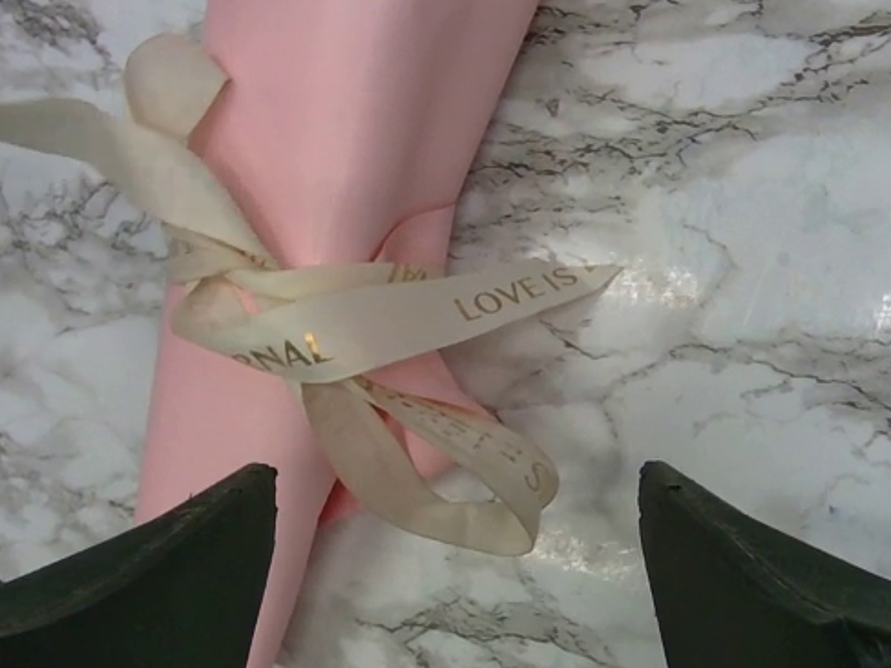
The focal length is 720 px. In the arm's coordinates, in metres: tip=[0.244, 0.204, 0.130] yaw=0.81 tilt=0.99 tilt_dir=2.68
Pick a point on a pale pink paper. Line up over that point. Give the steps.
Pale pink paper: pixel (366, 55)
Spot straight below the gripper: (599, 457)
Error right in the image: about -0.044 m
Error up in the image: about 0.118 m
Image right, in the arm's axes = (cos(yaw), sin(yaw)) = (cos(0.81), sin(0.81)) = (0.689, 0.724)
Image up, in the arm's axes = (-sin(yaw), cos(yaw)) = (-0.724, 0.689)
Move = error right * image right + error up * image up = -0.044 * (0.689, 0.724) + 0.118 * (-0.724, 0.689) = (-0.116, 0.049) m
Target = tip + move = (0.244, 0.204) + (-0.116, 0.049) = (0.128, 0.253) m
Distance to move = sqrt((-0.116)^2 + 0.049^2) = 0.126 m
Lined up already (within 0.02 m)? 0.126 >= 0.02, so no
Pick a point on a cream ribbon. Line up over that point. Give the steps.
Cream ribbon: pixel (325, 323)
Spot straight below the gripper: (599, 457)
Error right in the image: about -0.056 m
Error up in the image: about 0.040 m
Image right, in the arm's axes = (cos(yaw), sin(yaw)) = (cos(0.81), sin(0.81)) = (0.689, 0.724)
Image up, in the arm's axes = (-sin(yaw), cos(yaw)) = (-0.724, 0.689)
Move = error right * image right + error up * image up = -0.056 * (0.689, 0.724) + 0.040 * (-0.724, 0.689) = (-0.068, -0.013) m
Target = tip + move = (0.244, 0.204) + (-0.068, -0.013) = (0.176, 0.191) m
Distance to move = sqrt((-0.068)^2 + (-0.013)^2) = 0.069 m
Lined up already (within 0.02 m)? 0.069 >= 0.02, so no
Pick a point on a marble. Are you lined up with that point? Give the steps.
Marble: pixel (804, 137)
Spot straight below the gripper: (599, 457)
Error right in the image: about 0.070 m
Error up in the image: about 0.102 m
Image right, in the arm's axes = (cos(yaw), sin(yaw)) = (cos(0.81), sin(0.81)) = (0.689, 0.724)
Image up, in the arm's axes = (-sin(yaw), cos(yaw)) = (-0.724, 0.689)
Move = error right * image right + error up * image up = 0.070 * (0.689, 0.724) + 0.102 * (-0.724, 0.689) = (-0.026, 0.121) m
Target = tip + move = (0.244, 0.204) + (-0.026, 0.121) = (0.218, 0.325) m
Distance to move = sqrt((-0.026)^2 + 0.121^2) = 0.124 m
Lined up (within 0.02 m)? 0.124 >= 0.02, so no
